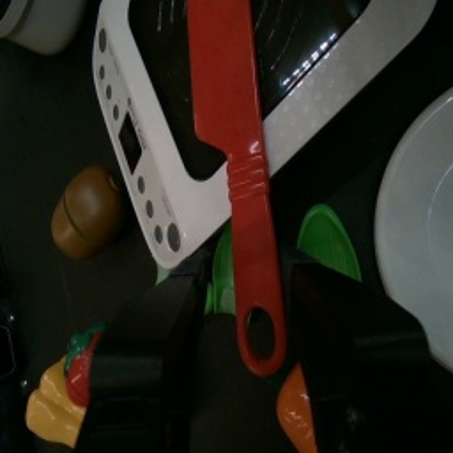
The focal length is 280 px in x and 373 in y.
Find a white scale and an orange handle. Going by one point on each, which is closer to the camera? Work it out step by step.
White scale: pixel (177, 211), depth ≈ 16.1 cm
Orange handle: pixel (255, 257), depth ≈ 13.1 cm
Comparison: 13.1 < 16.1
Answer: orange handle
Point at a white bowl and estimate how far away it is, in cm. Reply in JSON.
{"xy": [414, 209], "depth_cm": 12.4}
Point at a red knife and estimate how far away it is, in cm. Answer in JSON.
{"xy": [227, 108], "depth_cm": 14.1}
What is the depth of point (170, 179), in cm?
16.3
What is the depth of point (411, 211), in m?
0.125
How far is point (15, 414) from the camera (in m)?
0.303
